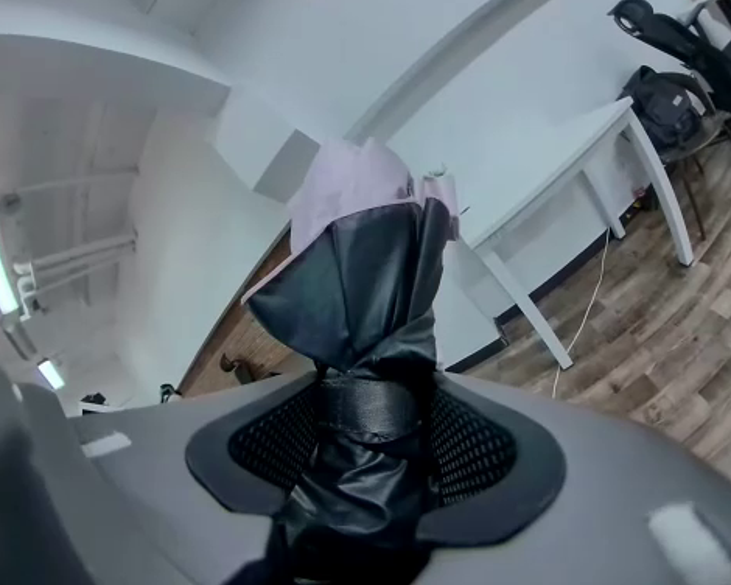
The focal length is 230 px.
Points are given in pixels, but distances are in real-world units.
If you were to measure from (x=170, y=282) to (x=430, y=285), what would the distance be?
111.72 inches

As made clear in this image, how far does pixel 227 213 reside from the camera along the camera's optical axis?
1.494 meters

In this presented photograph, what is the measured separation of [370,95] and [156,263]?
2631 mm

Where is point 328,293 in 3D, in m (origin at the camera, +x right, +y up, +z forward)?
(-0.015, 0.000, 0.099)

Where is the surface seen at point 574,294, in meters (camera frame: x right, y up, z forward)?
(1.159, -0.050, 1.051)

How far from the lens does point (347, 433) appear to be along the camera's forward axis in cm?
9.9

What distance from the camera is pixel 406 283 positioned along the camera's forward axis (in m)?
0.100

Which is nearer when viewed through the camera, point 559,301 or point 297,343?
point 297,343

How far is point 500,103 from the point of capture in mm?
876

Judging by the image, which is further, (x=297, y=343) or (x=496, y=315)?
(x=496, y=315)

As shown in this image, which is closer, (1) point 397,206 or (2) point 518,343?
(1) point 397,206

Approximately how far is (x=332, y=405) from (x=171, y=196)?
7.909 feet

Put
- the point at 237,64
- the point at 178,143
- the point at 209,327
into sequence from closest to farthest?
the point at 237,64 < the point at 178,143 < the point at 209,327

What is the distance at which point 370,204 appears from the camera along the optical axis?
0.335 feet

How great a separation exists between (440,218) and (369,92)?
1.248 metres

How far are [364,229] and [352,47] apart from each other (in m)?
1.420

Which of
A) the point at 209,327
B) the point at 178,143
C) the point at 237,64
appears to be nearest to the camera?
the point at 237,64

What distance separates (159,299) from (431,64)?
3383 mm

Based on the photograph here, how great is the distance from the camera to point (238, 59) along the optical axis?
3.123 ft

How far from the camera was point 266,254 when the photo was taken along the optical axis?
1.589m

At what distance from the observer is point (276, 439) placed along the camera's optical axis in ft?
0.263

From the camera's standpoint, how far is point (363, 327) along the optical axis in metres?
0.099

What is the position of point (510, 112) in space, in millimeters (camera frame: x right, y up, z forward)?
(766, 911, 881)
